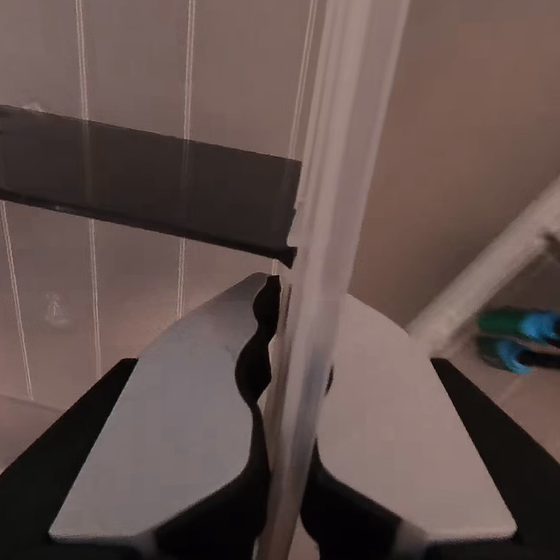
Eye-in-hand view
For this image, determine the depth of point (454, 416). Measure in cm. Roughly 8.0 cm
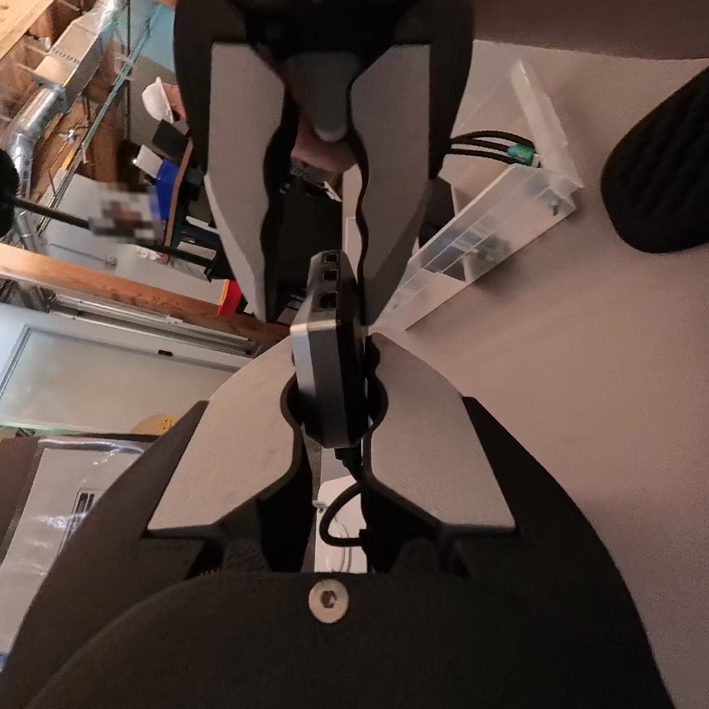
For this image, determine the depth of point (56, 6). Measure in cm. Roughly 414.7 cm
